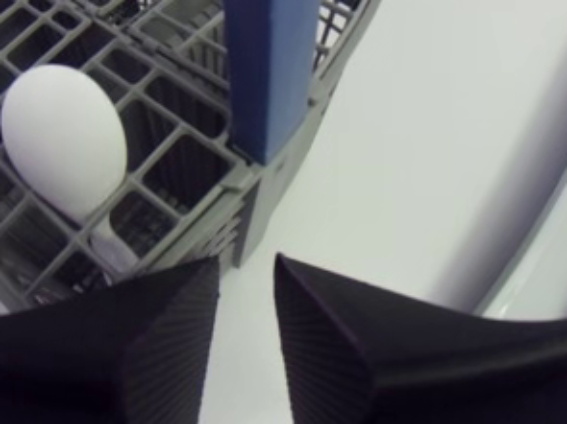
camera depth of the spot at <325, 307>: 7 cm
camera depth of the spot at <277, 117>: 11 cm
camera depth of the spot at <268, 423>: 19 cm
